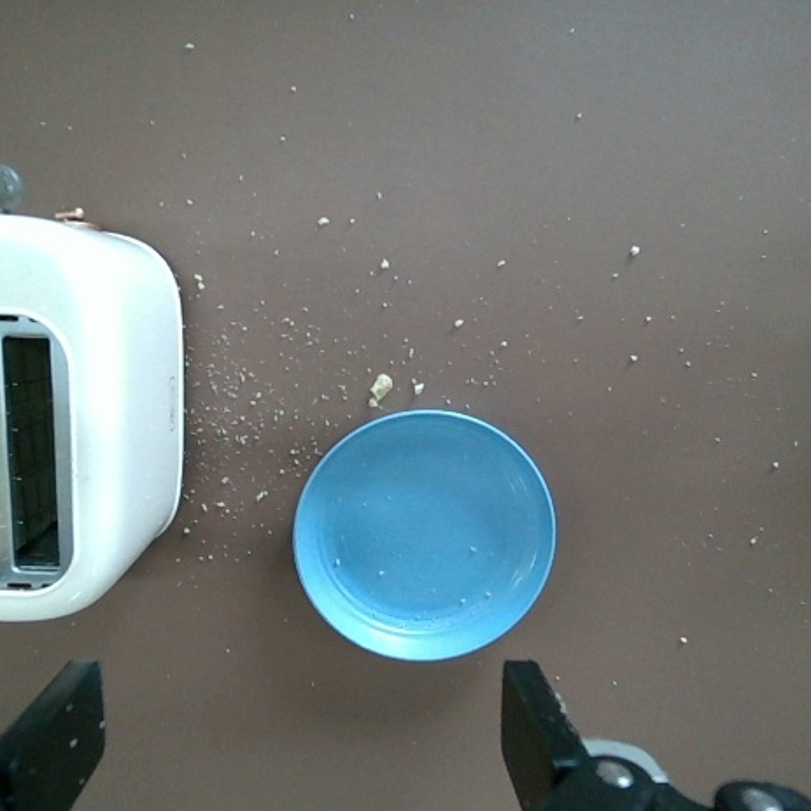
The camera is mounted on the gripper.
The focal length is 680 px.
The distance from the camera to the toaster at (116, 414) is 14.6 inches.
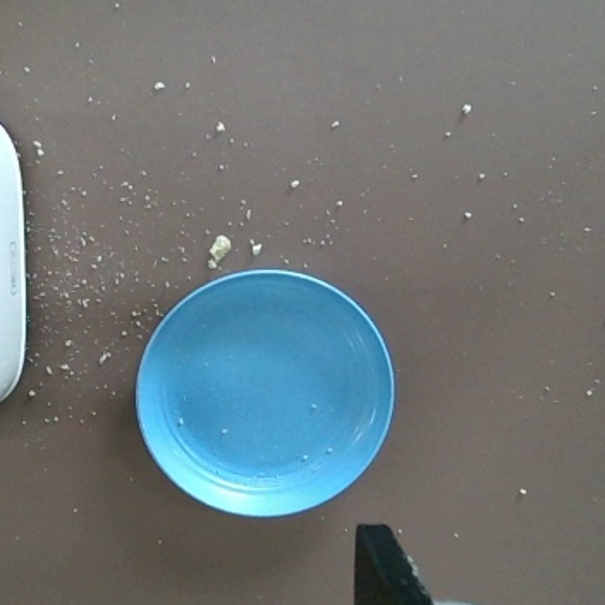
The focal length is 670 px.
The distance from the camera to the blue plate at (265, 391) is 20.9 inches.
